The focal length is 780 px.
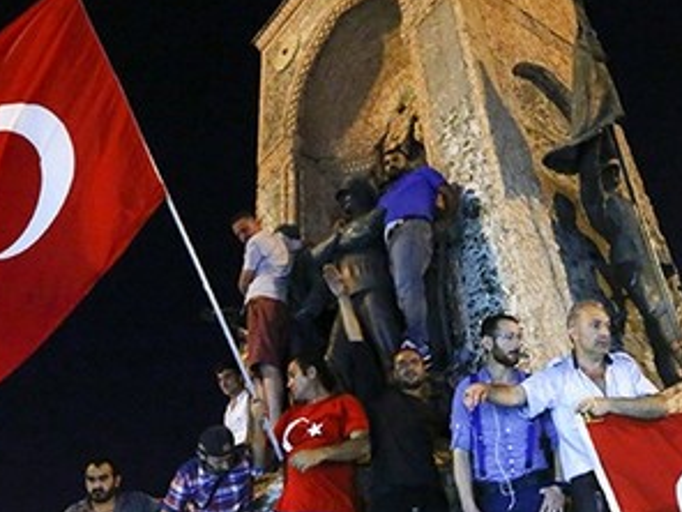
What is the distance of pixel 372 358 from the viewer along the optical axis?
258 inches

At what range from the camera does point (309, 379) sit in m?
5.45

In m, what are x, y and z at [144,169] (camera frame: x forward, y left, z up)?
(5.33, 1.32, 0.58)

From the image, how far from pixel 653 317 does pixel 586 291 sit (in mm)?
680

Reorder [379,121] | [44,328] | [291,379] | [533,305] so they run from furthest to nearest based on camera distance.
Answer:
1. [379,121]
2. [533,305]
3. [291,379]
4. [44,328]

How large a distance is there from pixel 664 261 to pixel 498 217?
7.75ft

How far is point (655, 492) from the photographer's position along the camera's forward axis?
3.85m

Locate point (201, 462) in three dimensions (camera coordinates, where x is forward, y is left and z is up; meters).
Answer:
(5.98, 1.04, -1.55)

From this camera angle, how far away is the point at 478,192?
775 centimetres

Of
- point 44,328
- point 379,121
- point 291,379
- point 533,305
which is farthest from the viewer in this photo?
point 379,121

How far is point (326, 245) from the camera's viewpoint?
7803mm

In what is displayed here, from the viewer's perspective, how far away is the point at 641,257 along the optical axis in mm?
7204

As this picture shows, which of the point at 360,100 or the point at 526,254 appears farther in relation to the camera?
the point at 360,100

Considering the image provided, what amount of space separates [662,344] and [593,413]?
345 cm

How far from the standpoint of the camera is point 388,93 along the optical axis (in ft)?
38.6

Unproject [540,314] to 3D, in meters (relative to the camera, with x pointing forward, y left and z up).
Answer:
(6.75, -1.74, -0.51)

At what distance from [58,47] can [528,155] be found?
472 centimetres

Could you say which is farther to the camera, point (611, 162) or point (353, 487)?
point (611, 162)

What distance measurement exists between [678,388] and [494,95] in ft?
14.3

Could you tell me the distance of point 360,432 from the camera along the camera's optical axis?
16.3 feet

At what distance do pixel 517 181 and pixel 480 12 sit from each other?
276 centimetres

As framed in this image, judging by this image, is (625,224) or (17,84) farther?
(625,224)

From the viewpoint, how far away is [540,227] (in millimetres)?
7524
